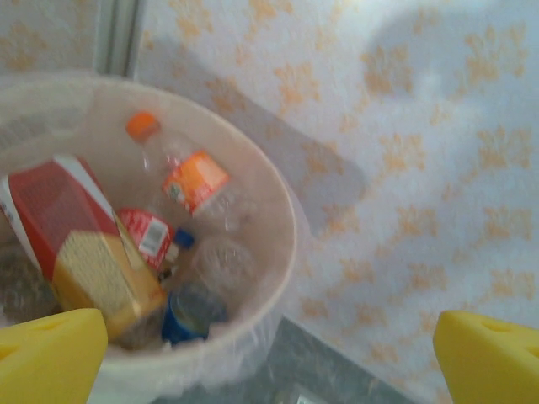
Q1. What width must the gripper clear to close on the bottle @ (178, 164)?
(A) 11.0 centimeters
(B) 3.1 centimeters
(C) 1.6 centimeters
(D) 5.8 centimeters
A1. (D)

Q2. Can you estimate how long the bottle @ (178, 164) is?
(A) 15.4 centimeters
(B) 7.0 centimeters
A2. (A)

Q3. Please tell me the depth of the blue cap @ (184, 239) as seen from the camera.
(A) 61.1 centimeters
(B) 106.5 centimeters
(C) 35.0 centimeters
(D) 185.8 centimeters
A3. (C)

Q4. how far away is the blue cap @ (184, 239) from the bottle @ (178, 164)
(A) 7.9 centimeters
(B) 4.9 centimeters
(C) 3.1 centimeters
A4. (A)

